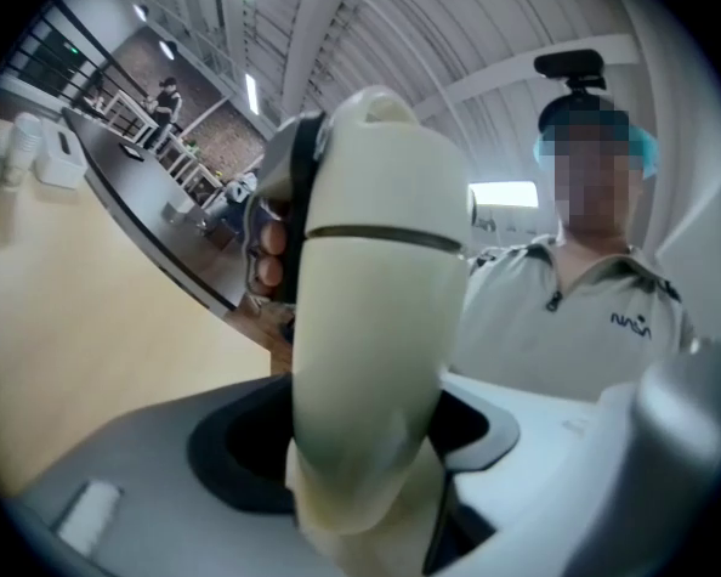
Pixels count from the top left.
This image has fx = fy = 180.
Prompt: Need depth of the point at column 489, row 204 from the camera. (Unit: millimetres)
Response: roughly 1195 mm

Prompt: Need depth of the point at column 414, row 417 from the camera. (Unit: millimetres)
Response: roughly 69 mm

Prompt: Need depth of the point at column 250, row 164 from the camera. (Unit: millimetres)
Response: roughly 3304 mm

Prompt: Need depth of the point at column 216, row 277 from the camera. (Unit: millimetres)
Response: roughly 545 mm

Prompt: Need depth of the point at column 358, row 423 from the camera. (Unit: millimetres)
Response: roughly 65 mm

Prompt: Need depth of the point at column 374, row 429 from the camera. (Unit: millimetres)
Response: roughly 66 mm

